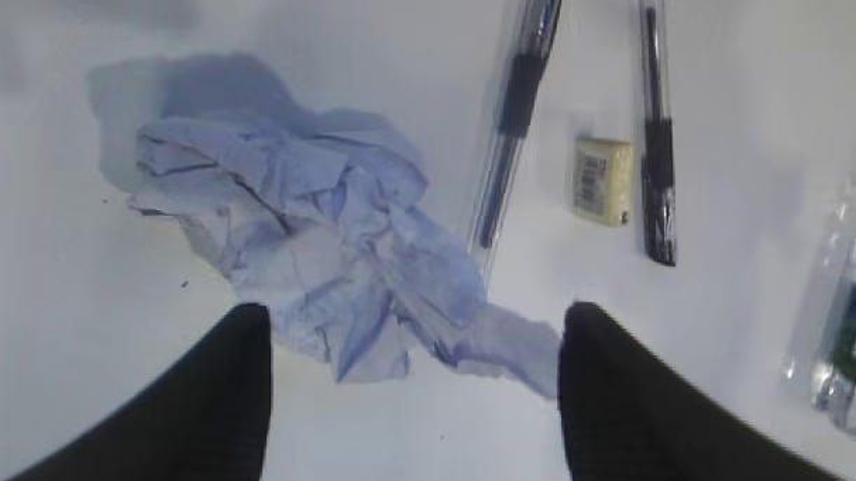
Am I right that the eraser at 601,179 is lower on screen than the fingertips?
no

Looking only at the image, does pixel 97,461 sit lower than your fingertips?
yes

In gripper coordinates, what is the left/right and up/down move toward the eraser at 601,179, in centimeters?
7.2 cm to the right, then 2.7 cm down

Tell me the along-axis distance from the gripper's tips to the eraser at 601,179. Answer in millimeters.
147 mm

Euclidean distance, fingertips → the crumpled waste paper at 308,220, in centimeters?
7.5 cm

